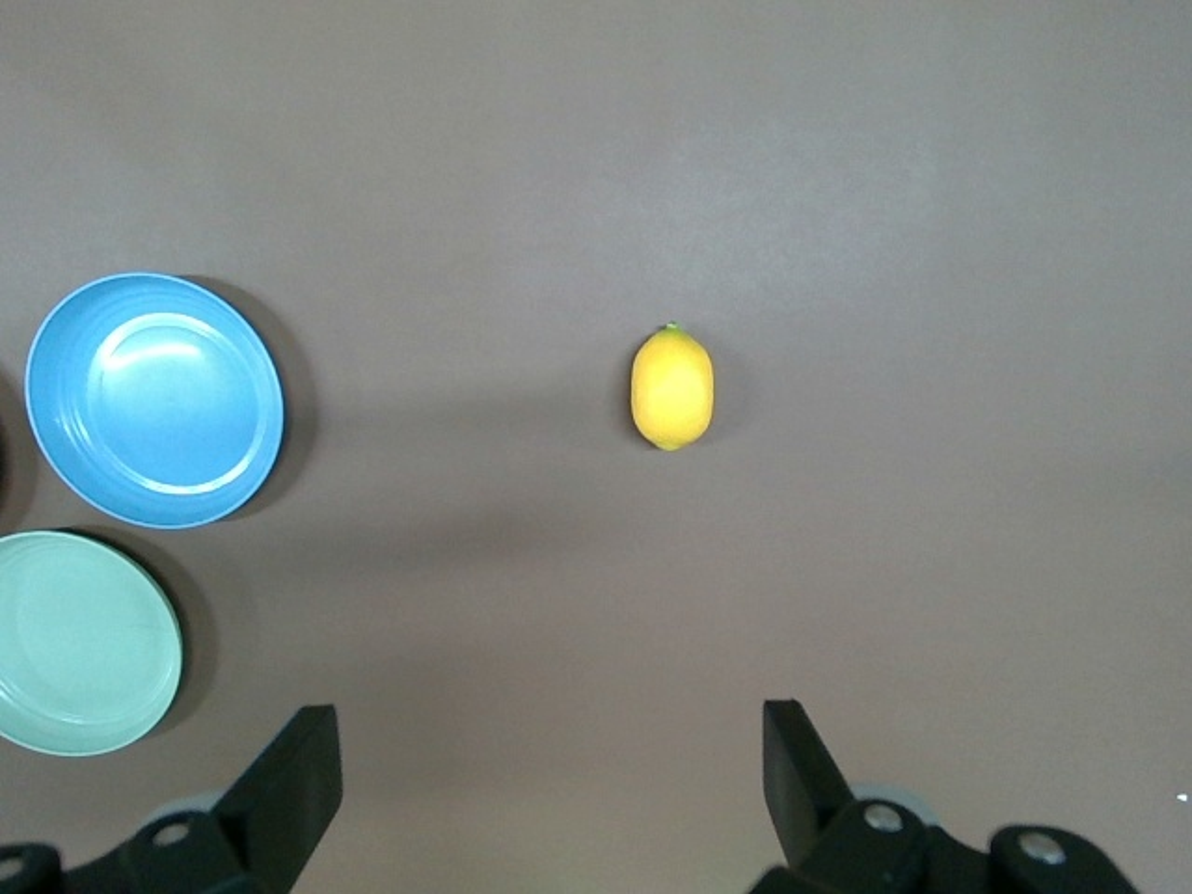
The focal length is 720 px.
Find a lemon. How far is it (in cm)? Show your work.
Location: (673, 364)
Edge pixels: (672, 323), (672, 449)
Size in the image = 449 - 323 = 126 px
Real size ≈ 9.2 cm
Depth = focal length · real size / size in the image = 720 · 9.2 / 126 = 52.6 cm
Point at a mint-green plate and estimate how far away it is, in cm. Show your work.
Location: (88, 624)
Edge pixels: (91, 539), (91, 755)
Size in the image = 755 - 539 = 216 px
Real size ≈ 18.7 cm
Depth = focal length · real size / size in the image = 720 · 18.7 / 216 = 62.3 cm
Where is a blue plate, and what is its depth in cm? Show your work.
Location: (151, 380)
Edge pixels: (59, 305), (250, 496)
Size in the image = √((250 - 59)² + (496 - 305)²) = 270 px
Real size ≈ 19.5 cm
Depth = focal length · real size / size in the image = 720 · 19.5 / 270 = 52.0 cm
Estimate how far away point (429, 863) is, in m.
0.64
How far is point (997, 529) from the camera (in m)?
0.57
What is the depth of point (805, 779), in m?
0.12
